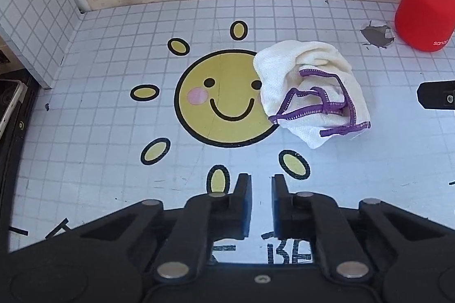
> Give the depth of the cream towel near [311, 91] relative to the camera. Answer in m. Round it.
Roughly 0.24 m.
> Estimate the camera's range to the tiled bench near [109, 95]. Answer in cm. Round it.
It's about 31 cm away.
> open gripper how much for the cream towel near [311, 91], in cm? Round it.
The cream towel near [311, 91]: about 9 cm.
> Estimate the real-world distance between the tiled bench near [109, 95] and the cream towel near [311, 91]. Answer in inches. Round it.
Close to 9 in.
